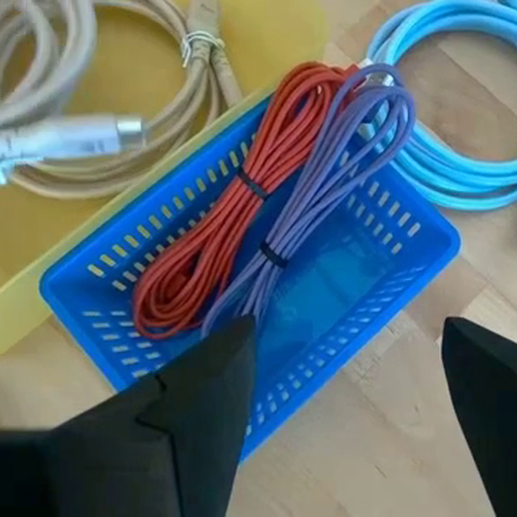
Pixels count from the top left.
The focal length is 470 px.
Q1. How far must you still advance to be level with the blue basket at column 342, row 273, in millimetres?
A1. 146

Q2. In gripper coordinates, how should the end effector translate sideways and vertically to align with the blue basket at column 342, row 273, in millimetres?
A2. 7 right / 45 down

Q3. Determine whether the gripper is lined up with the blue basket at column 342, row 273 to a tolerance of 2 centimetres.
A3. No.

